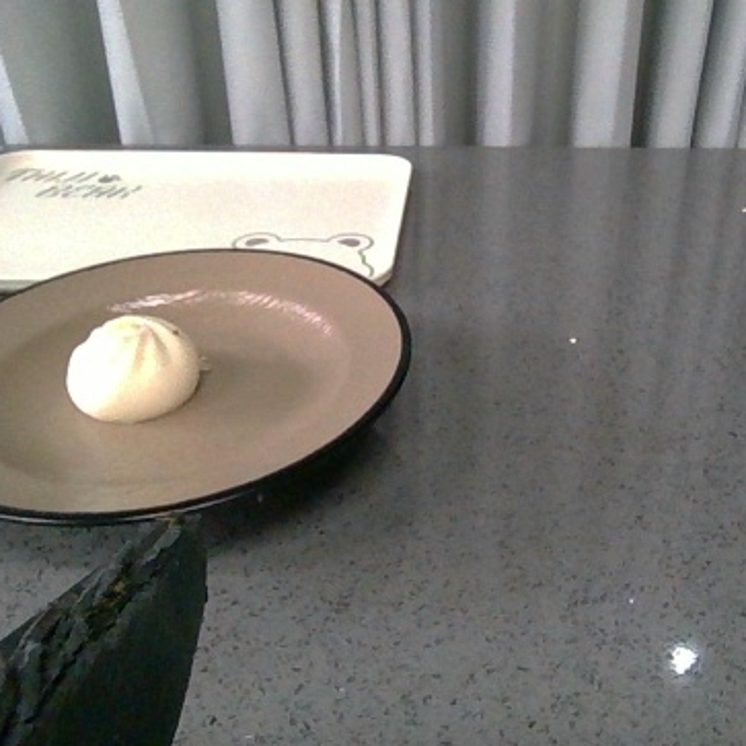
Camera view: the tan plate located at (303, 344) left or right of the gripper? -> Left.
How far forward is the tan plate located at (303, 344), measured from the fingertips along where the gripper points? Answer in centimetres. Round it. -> 29 cm.
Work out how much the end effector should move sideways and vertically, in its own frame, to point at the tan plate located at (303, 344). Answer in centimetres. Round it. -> Left 9 cm; down 14 cm.
